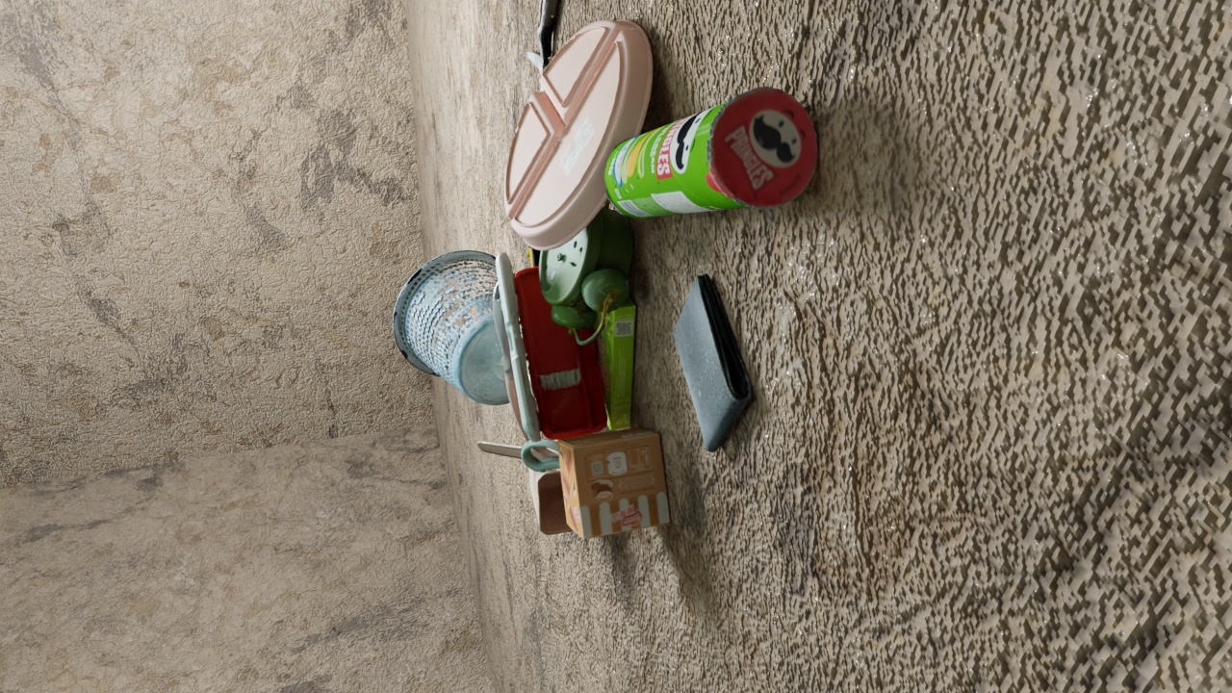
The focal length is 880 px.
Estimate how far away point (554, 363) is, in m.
0.90
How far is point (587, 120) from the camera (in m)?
0.82
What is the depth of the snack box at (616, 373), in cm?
97.9
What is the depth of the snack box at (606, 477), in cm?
91.5
